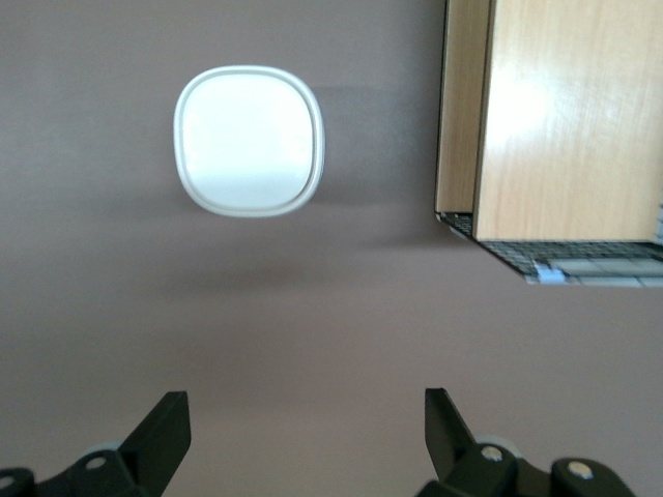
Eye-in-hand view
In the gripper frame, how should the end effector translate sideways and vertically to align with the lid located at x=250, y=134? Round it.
7 cm left, 13 cm up.
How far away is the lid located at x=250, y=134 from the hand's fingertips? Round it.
Approximately 26 cm.
